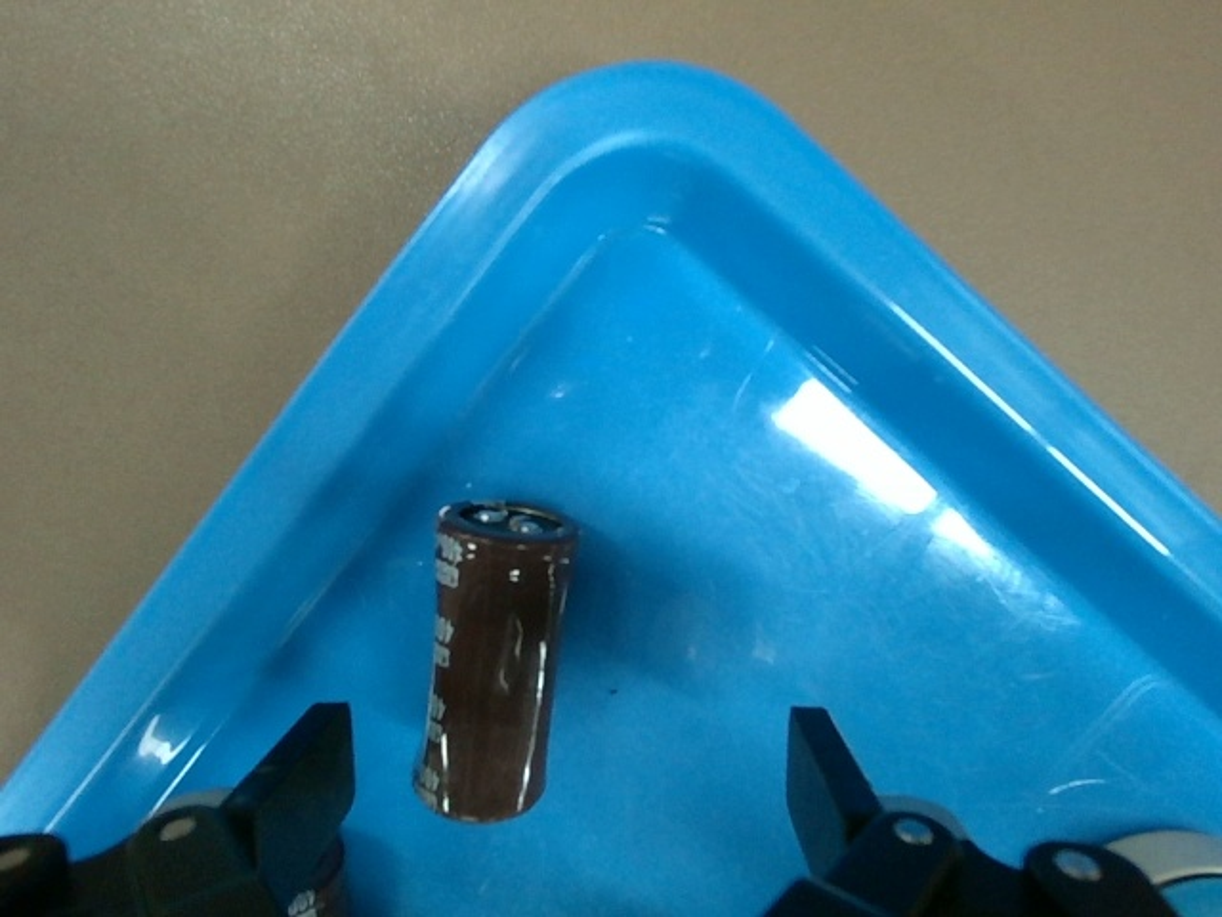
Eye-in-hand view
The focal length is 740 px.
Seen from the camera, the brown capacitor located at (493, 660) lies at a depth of 143 mm.
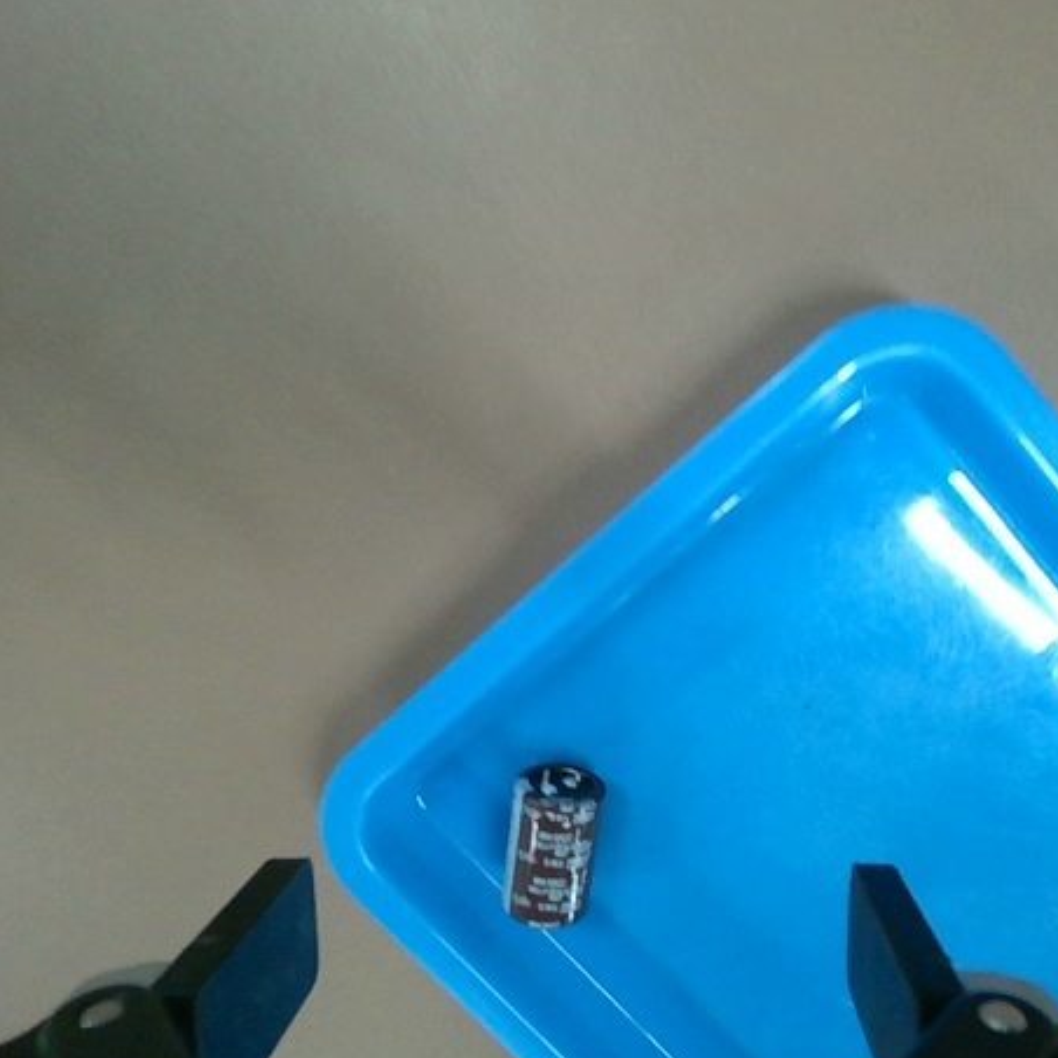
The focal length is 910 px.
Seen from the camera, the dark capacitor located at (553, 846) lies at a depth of 289 mm.
